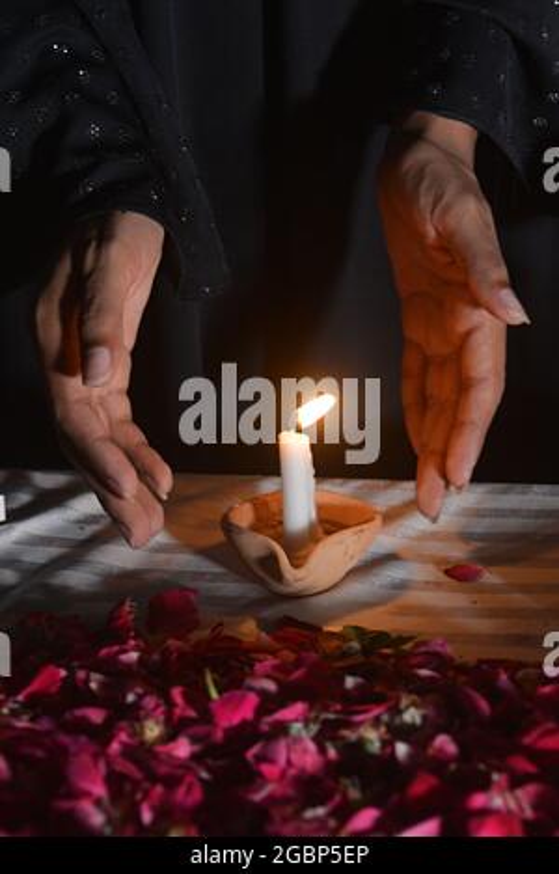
(1) What's the physical length of the white lit candle, in cm? A rough figure will do.
Solution: Best guess, 7 cm.
(2) Would you mind estimating how wide the clay diya is, in cm? A rough figure will do.
Solution: It's about 7 cm across.
